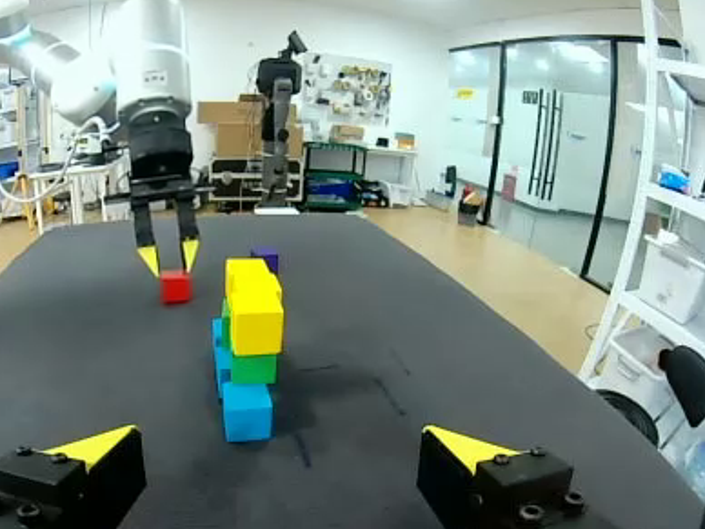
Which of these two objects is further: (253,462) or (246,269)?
(246,269)

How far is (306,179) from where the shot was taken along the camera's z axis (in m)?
4.057

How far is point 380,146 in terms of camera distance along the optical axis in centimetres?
459.2

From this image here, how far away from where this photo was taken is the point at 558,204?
138.30 inches

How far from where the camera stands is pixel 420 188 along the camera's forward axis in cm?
515.1

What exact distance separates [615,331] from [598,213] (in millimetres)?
2250

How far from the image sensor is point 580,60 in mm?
2890

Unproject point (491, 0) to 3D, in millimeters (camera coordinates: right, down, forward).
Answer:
(1599, -2838, 3228)

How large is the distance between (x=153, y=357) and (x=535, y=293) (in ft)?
9.194

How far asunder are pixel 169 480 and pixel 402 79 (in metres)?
5.092

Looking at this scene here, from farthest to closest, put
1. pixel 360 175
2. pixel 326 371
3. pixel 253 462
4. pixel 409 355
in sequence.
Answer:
pixel 360 175
pixel 409 355
pixel 326 371
pixel 253 462

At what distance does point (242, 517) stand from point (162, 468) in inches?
2.45

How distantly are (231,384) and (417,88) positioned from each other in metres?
5.113

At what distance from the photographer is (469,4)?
345.6cm

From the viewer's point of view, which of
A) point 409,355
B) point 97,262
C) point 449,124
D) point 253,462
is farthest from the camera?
point 449,124

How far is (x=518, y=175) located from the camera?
400.0 centimetres

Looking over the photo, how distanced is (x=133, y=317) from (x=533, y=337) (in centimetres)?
212.1

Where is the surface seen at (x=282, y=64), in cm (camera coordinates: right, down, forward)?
(-42.0, -135.2, 230.4)

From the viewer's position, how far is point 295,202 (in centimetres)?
387.8

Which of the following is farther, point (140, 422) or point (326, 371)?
point (326, 371)

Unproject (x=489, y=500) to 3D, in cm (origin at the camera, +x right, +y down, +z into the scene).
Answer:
(2.9, 4.6, 6.3)

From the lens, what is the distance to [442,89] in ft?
15.663

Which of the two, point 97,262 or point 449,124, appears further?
point 449,124
